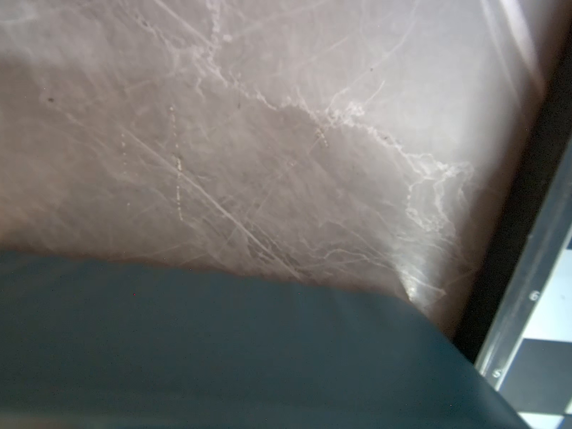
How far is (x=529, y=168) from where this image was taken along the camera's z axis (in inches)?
3.46

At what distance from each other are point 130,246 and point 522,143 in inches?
6.34

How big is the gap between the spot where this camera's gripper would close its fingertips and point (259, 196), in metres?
0.057

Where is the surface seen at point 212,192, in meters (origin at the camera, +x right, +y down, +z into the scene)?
(-0.029, -0.008, 0.095)

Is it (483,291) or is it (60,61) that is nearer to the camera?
(60,61)

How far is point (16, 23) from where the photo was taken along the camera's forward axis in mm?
76

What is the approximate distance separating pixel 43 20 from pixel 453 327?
0.653ft

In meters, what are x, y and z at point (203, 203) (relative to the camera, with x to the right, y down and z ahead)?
(-0.033, -0.004, 0.096)

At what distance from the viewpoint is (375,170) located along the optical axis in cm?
9.5

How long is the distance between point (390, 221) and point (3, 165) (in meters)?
0.153

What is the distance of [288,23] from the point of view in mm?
79

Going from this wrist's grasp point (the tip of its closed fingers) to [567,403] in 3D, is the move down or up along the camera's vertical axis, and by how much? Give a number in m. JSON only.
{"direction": "down", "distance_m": 0.026}

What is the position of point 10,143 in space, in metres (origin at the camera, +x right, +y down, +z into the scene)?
(-0.103, -0.025, 0.087)

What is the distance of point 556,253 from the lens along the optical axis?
85 millimetres

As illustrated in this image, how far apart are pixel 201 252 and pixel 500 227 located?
0.407ft

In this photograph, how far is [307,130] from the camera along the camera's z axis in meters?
0.090

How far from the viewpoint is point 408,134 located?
9.1 cm

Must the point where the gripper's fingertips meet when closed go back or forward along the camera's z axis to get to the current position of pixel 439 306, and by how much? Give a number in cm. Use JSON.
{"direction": "forward", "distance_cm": 1.9}

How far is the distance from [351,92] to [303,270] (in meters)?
0.070

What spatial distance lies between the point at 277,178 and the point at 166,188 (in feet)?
0.145

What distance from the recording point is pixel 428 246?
0.105 m

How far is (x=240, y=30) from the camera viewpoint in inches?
3.13

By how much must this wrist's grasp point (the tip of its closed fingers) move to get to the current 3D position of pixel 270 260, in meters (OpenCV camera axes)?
(-0.004, -0.031, 0.010)
